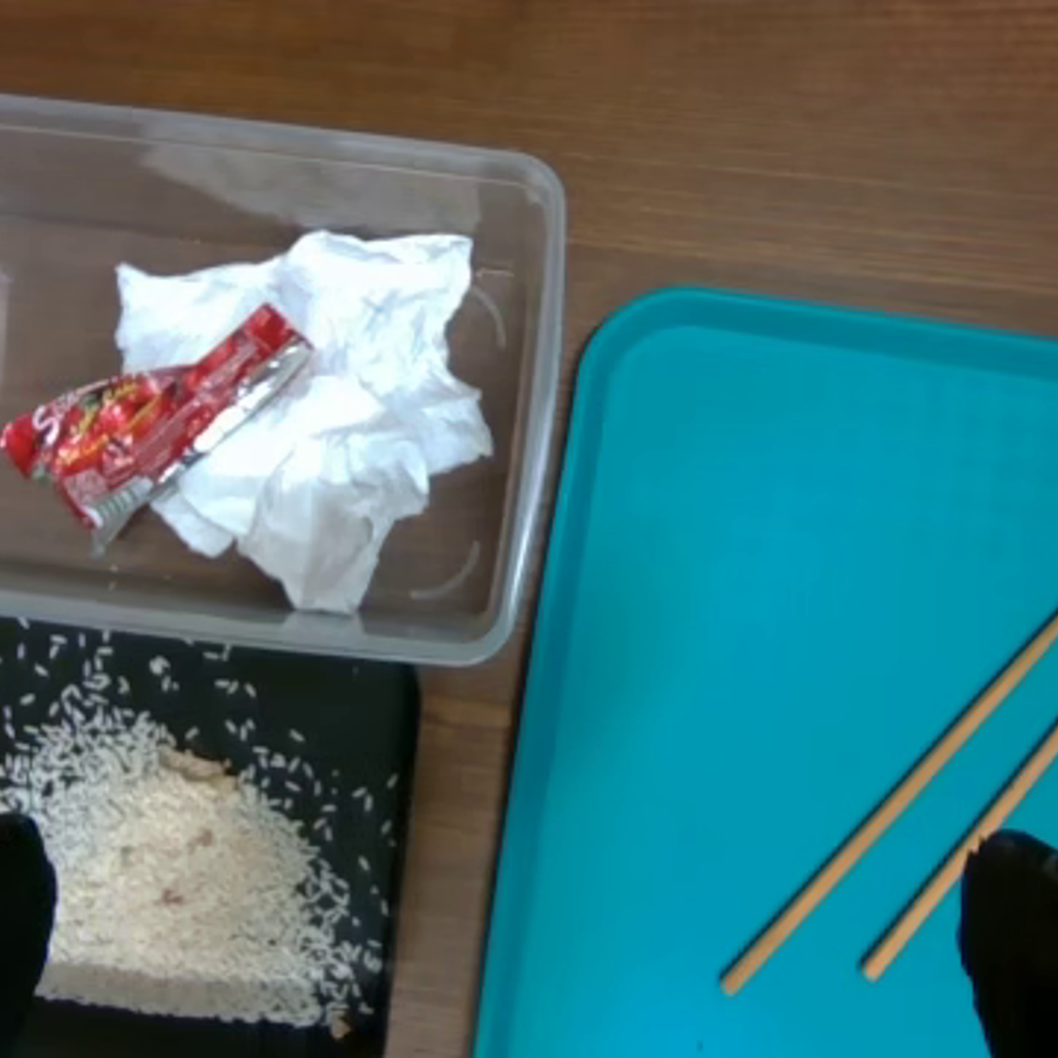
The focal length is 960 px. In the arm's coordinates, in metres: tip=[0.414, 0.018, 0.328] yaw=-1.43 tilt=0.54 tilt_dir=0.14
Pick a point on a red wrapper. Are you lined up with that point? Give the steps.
Red wrapper: at (107, 442)
Going straight down, the gripper lands at: (507, 669)
Offset right in the image ≈ -0.171 m
Offset up in the image ≈ 0.097 m
Image right, in the arm's axes = (cos(yaw), sin(yaw)) = (cos(-1.43), sin(-1.43)) = (0.140, -0.990)
Image up, in the arm's axes = (-sin(yaw), cos(yaw)) = (0.990, 0.140)
Move = offset right · image right + offset up · image up = -0.171 · (0.140, -0.990) + 0.097 · (0.990, 0.140) = (0.072, 0.183) m
New position = tip + move = (0.414, 0.018) + (0.072, 0.183) = (0.486, 0.201) m
Length of the move = √(0.072² + 0.183²) = 0.197 m
Lined up (within 0.02 m)? 0.197 ≥ 0.02, so no
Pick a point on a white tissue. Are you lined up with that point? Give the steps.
White tissue: at (310, 483)
Going straight down, the gripper lands at: (507, 669)
Offset right in the image ≈ -0.086 m
Offset up in the image ≈ 0.081 m
Image right, in the arm's axes = (cos(yaw), sin(yaw)) = (cos(-1.43), sin(-1.43)) = (0.140, -0.990)
Image up, in the arm's axes = (-sin(yaw), cos(yaw)) = (0.990, 0.140)
Move = offset right · image right + offset up · image up = -0.086 · (0.140, -0.990) + 0.081 · (0.990, 0.140) = (0.068, 0.096) m
New position = tip + move = (0.414, 0.018) + (0.068, 0.096) = (0.482, 0.114) m
Length of the move = √(0.068² + 0.096²) = 0.118 m
Lined up (within 0.02 m)? 0.118 ≥ 0.02, so no
